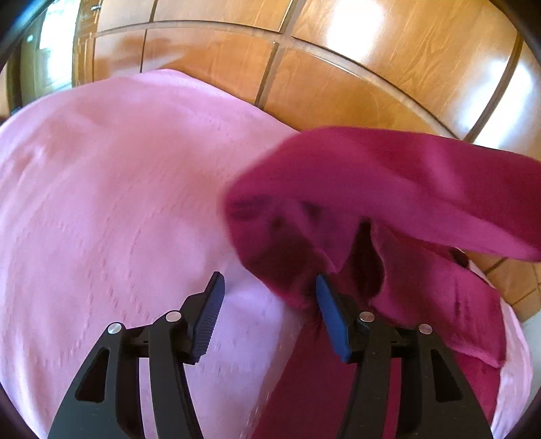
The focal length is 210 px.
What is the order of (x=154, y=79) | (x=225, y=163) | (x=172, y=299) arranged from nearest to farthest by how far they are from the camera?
(x=172, y=299), (x=225, y=163), (x=154, y=79)

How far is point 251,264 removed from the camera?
0.127 metres

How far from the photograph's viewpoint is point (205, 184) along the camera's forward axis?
0.164 meters

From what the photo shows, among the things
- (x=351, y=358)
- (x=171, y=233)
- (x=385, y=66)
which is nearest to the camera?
(x=351, y=358)

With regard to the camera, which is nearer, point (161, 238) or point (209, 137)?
point (161, 238)

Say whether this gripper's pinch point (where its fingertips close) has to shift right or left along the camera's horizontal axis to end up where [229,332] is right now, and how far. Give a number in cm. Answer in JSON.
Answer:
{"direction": "left", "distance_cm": 2.4}

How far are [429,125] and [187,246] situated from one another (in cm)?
39.6

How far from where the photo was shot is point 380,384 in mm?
41

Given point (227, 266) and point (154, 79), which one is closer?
point (227, 266)

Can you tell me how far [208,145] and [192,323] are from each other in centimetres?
17.9

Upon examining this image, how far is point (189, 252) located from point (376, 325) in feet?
0.374

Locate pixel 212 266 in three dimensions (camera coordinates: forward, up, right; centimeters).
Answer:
(12.9, -2.7, -3.7)

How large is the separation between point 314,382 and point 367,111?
37.2 centimetres

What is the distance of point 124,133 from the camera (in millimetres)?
169

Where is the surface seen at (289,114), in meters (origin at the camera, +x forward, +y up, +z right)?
(0.346, 0.202, 0.034)

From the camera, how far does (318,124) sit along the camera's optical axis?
1.118ft

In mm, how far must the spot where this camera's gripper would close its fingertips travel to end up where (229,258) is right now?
31

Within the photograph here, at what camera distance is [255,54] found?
0.283 metres

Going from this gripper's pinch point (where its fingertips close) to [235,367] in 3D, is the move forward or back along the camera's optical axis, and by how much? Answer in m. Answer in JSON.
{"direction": "back", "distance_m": 0.034}

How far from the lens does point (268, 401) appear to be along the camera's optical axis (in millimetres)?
88

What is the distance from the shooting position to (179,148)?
18.2 centimetres

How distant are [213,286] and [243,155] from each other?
150 millimetres

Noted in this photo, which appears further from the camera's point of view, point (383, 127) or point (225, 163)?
point (383, 127)

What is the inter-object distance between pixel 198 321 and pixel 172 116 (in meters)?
0.245

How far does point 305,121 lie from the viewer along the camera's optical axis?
34.5cm

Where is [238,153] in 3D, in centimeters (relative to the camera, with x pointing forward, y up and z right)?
(20.8, 7.4, -3.4)

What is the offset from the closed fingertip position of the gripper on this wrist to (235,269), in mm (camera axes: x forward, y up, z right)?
(3, 5, -23)
